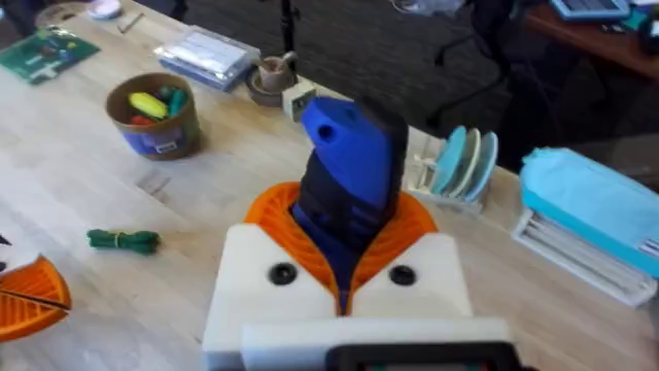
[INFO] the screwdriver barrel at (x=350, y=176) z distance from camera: 16.2 centimeters
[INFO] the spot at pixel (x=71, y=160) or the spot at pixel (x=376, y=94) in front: The spot at pixel (x=71, y=160)
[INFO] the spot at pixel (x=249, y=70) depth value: 87.9 centimeters
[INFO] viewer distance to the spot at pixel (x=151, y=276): 55.8 centimeters
